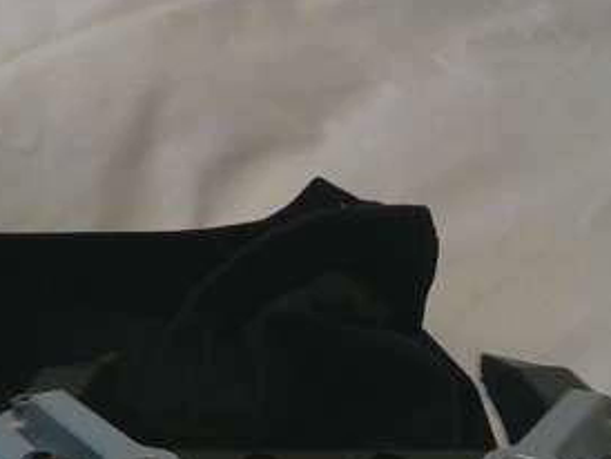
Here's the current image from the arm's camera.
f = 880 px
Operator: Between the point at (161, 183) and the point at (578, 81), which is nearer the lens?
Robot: point at (161, 183)
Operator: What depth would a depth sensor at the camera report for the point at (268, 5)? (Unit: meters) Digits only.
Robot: 0.455
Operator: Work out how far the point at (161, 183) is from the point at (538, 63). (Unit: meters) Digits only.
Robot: 0.248
